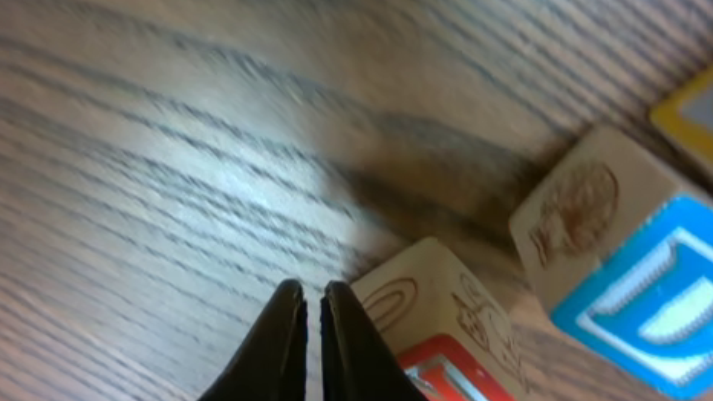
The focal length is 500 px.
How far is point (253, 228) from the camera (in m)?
0.12
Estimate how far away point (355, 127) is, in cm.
10.7
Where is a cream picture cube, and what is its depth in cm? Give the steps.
Location: (663, 283)
Edges: (595, 350), (709, 199)
Apparent span = √((709 − 595)² + (350 − 199)²) = 189 px
Physical span ≈ 3.1 cm
Depth = focal length × physical span ÷ apparent span = 500 × 3.1 ÷ 189 = 8.2 cm
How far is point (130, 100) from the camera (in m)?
0.11
